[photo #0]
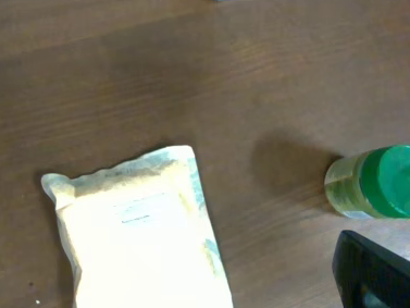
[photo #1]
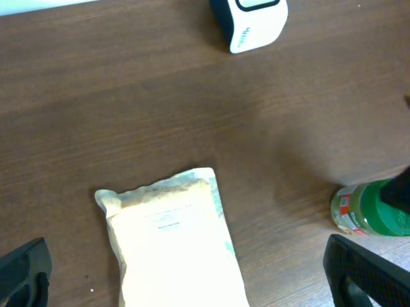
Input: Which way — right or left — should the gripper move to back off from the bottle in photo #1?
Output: left
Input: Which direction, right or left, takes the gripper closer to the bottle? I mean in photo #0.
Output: right
